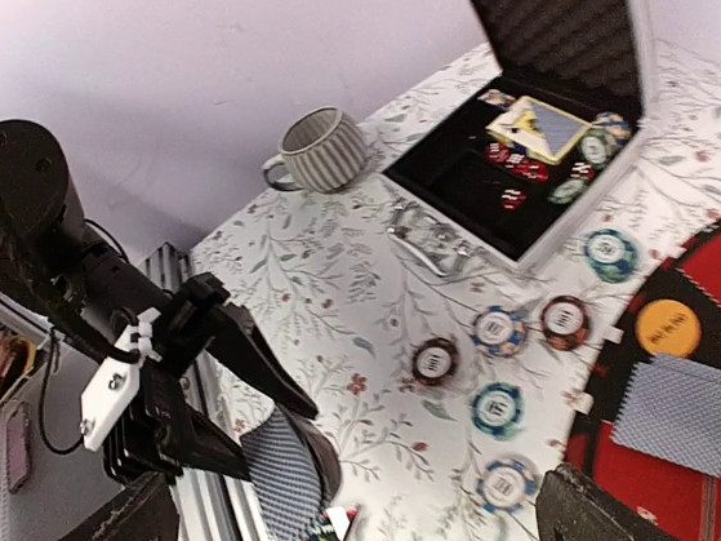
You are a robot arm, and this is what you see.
In the real scene, the striped mug @ (317, 150) and the spot at pixel (364, 455) are separated by 0.32 m, point to point.
The distance from the camera to the spot at pixel (168, 279) is 0.60 m.
Of the spot at pixel (364, 455) and the striped mug @ (317, 150), the one nearer the lens is the spot at pixel (364, 455).
Measured in 3D, the distance from the spot at pixel (484, 470) to the spot at pixel (688, 347) is 0.17 m.
Of the two, the spot at pixel (578, 92) and the spot at pixel (688, 347), the one nearest the camera is the spot at pixel (688, 347).
In this image, the depth of the spot at pixel (484, 470) is roughly 0.28 m.
The Euclidean distance from the spot at pixel (364, 185) to the spot at pixel (578, 92) measures 0.27 m.
